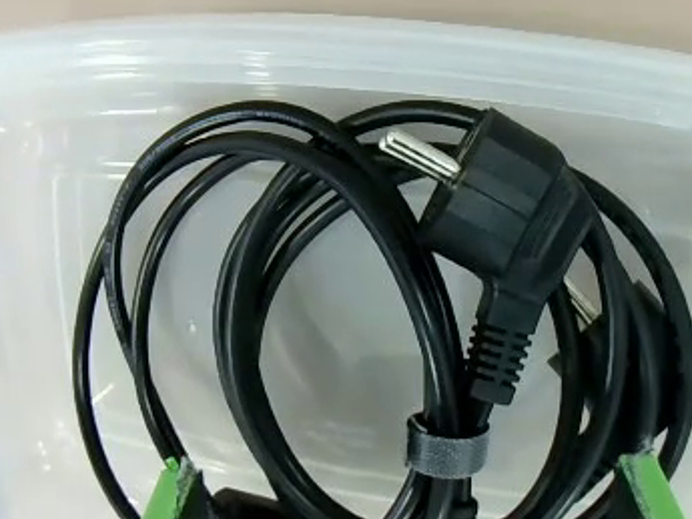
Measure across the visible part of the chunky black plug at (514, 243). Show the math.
Real span: about 3.4 cm
Edge pixels: (458, 264), (592, 215)
Span in pixels = sqrt((592 - 458)^2 + (264 - 215)^2) = 143 px
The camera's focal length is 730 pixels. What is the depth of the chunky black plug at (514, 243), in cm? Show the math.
Distance from the camera = focal length * real span / span in pixels = 730 * 3.4 / 143 = 17.4 cm
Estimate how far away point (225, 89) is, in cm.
23.7
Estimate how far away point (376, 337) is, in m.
0.260
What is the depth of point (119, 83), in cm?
24.2
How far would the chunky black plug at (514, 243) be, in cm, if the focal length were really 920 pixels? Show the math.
Distance from the camera = focal length * real span / span in pixels = 920 * 3.4 / 143 = 21.9 cm
